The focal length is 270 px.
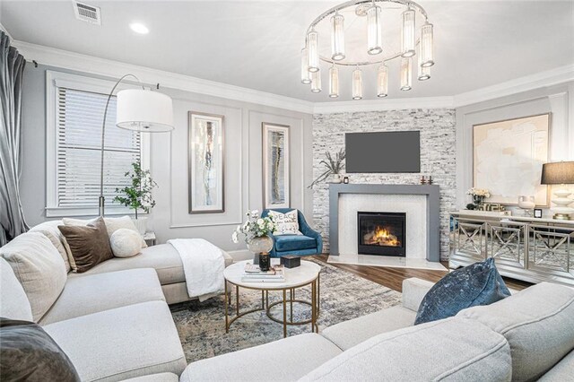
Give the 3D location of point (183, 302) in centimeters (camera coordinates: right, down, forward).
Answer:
(-106, 114, 278)

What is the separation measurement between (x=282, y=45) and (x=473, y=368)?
10.2ft

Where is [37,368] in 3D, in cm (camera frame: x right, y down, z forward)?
(-51, 36, 55)

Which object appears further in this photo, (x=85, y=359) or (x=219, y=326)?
(x=219, y=326)

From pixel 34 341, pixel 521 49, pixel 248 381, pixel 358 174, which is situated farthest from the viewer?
pixel 358 174

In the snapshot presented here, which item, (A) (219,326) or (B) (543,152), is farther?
(B) (543,152)

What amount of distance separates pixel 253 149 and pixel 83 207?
2.42m

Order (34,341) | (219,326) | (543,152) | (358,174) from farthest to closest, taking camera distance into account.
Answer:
(358,174) → (543,152) → (219,326) → (34,341)

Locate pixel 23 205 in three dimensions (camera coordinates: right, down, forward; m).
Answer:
(-2.87, 0.16, 2.96)

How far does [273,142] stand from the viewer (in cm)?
471

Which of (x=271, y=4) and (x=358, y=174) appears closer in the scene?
(x=271, y=4)

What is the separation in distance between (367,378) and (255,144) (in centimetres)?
422

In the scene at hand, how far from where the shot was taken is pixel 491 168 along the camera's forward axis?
4.16 m

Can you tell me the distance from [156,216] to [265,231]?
216cm

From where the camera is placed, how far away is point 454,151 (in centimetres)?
464

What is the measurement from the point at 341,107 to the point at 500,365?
480 centimetres

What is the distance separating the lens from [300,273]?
2.27m

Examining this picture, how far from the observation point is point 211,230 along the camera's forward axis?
413 cm

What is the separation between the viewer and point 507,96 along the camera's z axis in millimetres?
4000

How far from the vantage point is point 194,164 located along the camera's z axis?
401cm

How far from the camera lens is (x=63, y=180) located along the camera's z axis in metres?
3.17

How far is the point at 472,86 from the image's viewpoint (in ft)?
13.5

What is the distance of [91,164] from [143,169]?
21.9 inches
